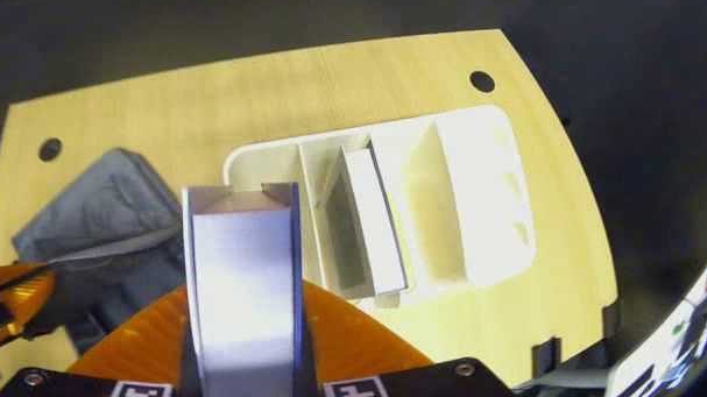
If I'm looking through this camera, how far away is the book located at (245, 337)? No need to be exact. I'd estimate 10 centimetres.
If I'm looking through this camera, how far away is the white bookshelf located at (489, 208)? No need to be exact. I'd estimate 45 centimetres.
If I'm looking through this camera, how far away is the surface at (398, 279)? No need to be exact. I'd estimate 32 centimetres.
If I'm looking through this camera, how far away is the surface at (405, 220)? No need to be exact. I'd estimate 58 centimetres.
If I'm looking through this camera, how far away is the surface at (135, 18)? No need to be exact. I'd estimate 41 centimetres.
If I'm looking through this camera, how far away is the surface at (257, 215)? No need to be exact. I'd estimate 10 centimetres.
